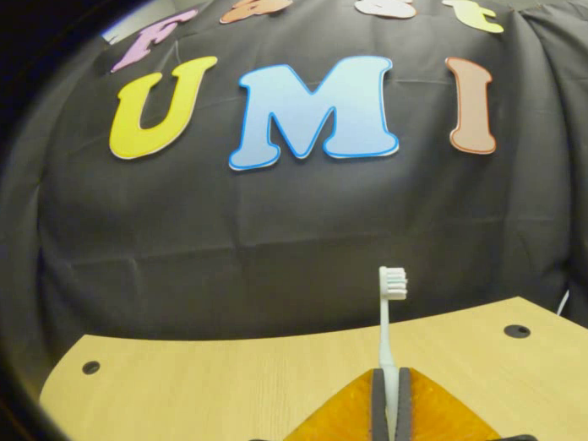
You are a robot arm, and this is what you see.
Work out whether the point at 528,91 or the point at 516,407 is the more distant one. the point at 528,91
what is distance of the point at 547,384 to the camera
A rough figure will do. 17 cm
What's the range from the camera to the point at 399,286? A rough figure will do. 15 cm
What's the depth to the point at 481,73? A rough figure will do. 53 cm
